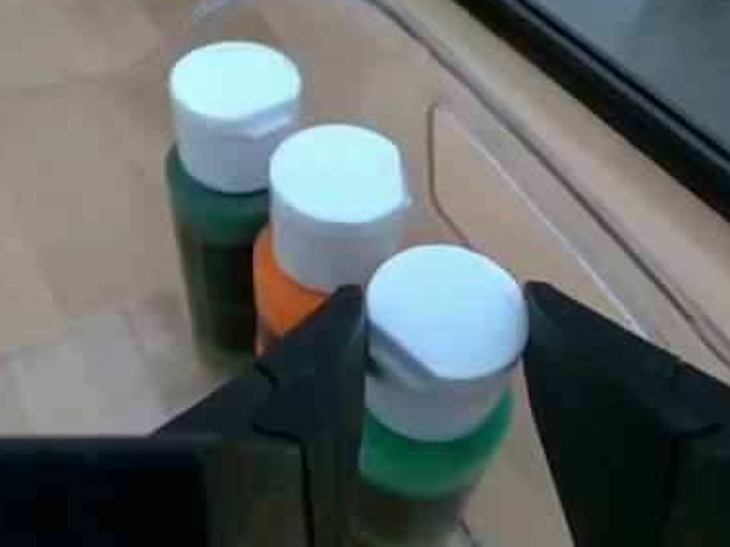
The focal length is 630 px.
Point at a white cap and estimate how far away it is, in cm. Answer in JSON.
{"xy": [236, 82], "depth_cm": 12.3}
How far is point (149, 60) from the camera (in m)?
0.275
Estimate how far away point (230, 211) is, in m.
0.130
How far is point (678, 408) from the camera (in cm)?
6.3
